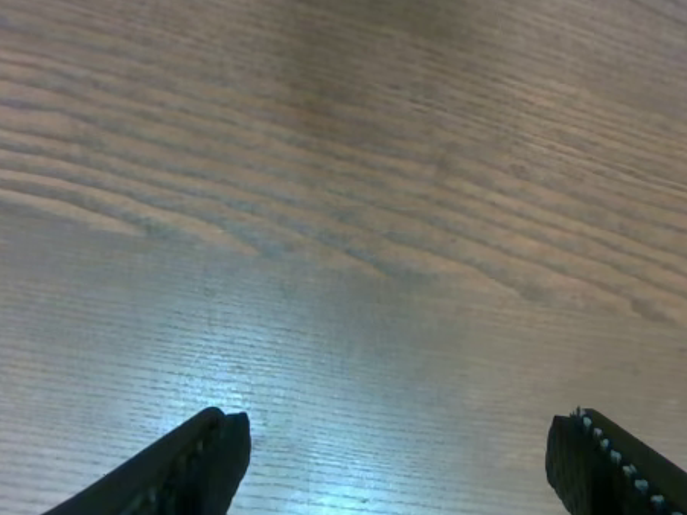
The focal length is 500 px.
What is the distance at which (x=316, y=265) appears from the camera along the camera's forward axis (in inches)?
11.33

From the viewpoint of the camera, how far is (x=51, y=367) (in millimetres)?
280

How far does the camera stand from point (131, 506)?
0.065 m

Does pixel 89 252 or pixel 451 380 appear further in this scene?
pixel 451 380

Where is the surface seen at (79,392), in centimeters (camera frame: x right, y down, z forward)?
(-14.1, 7.3, 28.2)

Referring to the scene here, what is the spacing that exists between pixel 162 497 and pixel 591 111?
0.314m

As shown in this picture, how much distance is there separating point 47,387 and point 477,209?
0.845ft

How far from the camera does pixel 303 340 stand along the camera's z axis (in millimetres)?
290

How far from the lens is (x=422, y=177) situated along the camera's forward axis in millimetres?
289

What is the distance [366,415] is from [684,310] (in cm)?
22.6

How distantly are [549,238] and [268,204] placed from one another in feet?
0.563

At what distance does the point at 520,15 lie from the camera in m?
0.287

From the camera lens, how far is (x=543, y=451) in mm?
309

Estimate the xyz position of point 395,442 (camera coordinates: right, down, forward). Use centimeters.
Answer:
(3.2, 11.3, 30.0)

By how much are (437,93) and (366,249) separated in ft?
0.329

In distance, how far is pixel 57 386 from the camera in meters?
0.281

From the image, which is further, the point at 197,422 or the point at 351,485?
the point at 351,485

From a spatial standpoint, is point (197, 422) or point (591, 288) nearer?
point (197, 422)

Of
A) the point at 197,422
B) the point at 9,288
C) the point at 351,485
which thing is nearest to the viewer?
the point at 197,422

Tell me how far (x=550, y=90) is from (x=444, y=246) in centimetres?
11.7

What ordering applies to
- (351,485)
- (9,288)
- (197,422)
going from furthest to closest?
(351,485) → (9,288) → (197,422)

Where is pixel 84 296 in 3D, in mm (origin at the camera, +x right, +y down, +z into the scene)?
(-136, 21, 279)

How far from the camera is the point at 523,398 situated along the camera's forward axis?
30.5 cm
